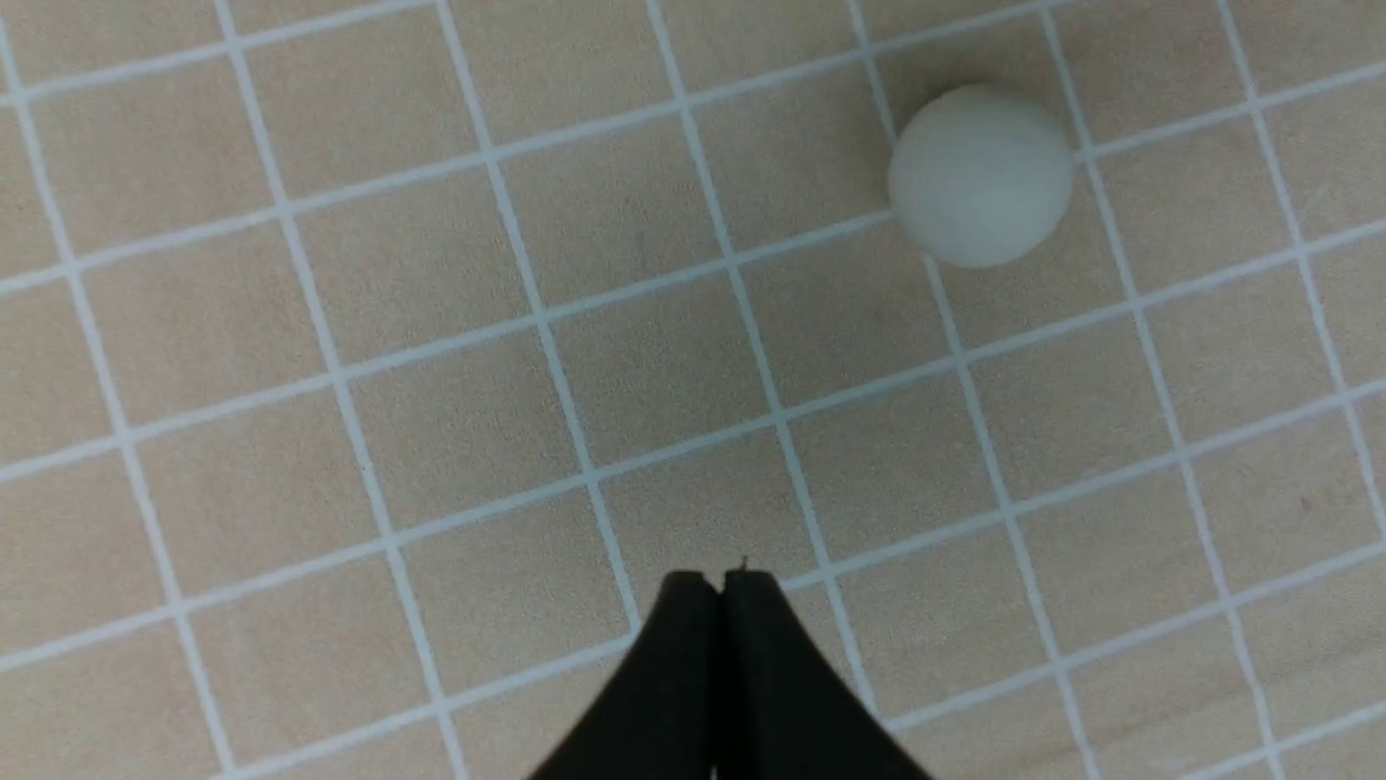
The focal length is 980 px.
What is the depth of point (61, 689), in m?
0.211
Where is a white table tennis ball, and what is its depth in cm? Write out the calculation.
Location: (983, 155)
Edge pixels: (923, 246), (1040, 105)
Span in pixels = √((1040 − 923)² + (246 − 105)²) = 183 px
Physical span ≈ 3.8 cm
Depth = focal length × physical span / span in pixels = 980 × 3.8 / 183 = 20.3 cm
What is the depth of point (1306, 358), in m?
0.253
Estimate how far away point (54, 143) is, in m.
0.218
